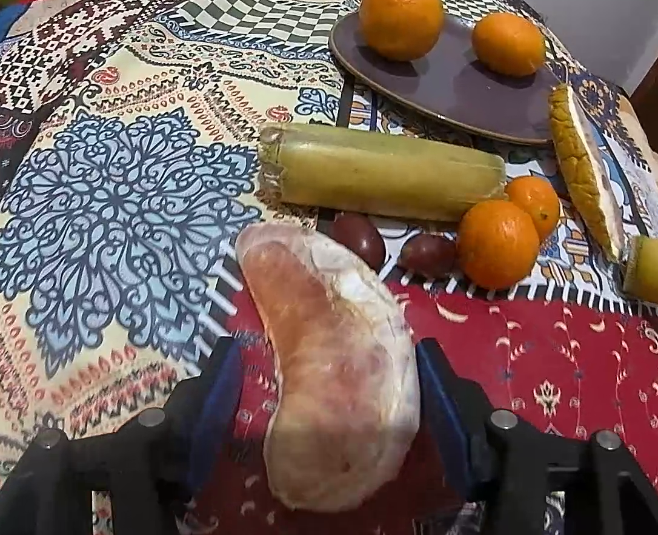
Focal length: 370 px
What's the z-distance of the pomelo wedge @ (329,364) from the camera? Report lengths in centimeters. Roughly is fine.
11 cm
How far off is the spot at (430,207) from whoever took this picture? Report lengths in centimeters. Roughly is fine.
15 cm
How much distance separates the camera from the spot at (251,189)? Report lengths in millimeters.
160 mm
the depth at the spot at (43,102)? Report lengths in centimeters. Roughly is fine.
18 cm
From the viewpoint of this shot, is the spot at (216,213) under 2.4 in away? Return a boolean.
False
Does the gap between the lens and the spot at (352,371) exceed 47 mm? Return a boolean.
True
